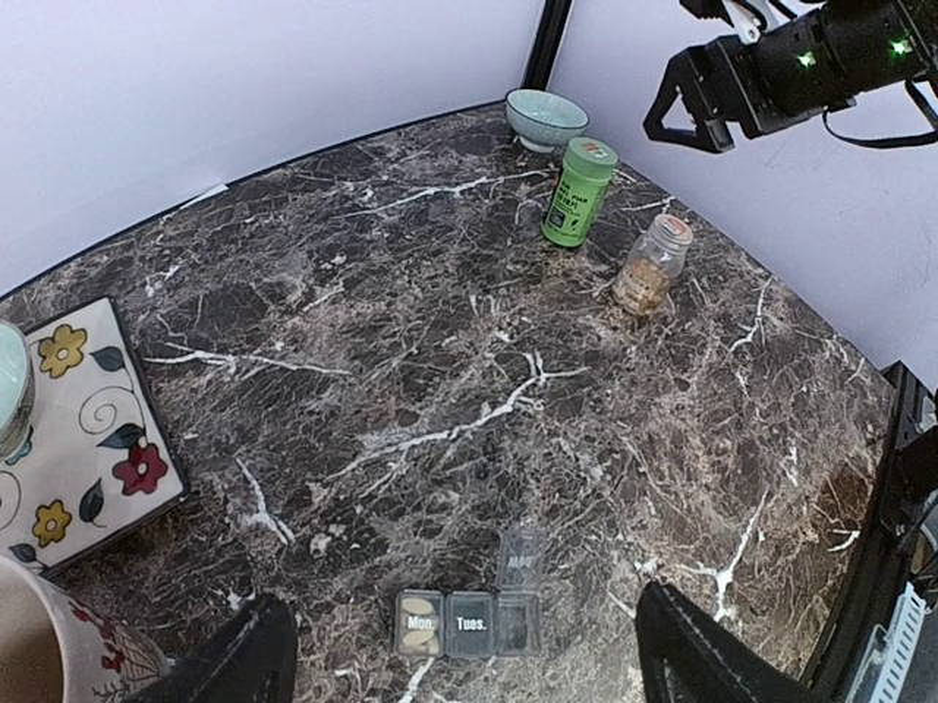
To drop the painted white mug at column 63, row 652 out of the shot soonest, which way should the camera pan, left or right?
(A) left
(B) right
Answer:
(B)
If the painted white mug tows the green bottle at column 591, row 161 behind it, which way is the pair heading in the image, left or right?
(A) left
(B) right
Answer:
(A)
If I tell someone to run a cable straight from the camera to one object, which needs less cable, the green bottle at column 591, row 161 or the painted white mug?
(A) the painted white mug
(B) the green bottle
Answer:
(A)
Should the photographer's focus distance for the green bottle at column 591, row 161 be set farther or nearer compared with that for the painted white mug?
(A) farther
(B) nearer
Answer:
(A)
